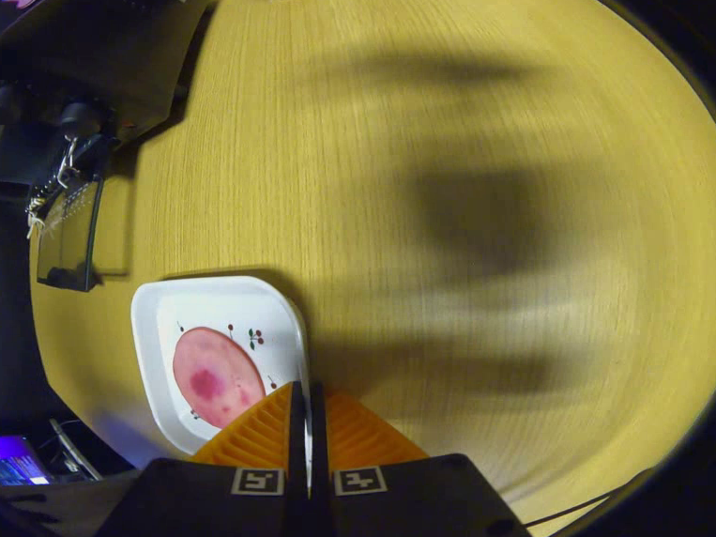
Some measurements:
A string stretched from the pink food slice at [216, 376] to the surface at [337, 37] would measure 26.5 centimetres.
From the lens, the white plate at [151, 327] is about 18.0 centimetres away.
The depth of the pink food slice at [216, 376] is 16.6 centimetres.
The surface at [373, 402] has a depth from the camera of 15.1 centimetres.
The surface at [337, 37] is at a depth of 13.6 centimetres.
The surface at [275, 248] has a depth from the camera of 15.9 centimetres.
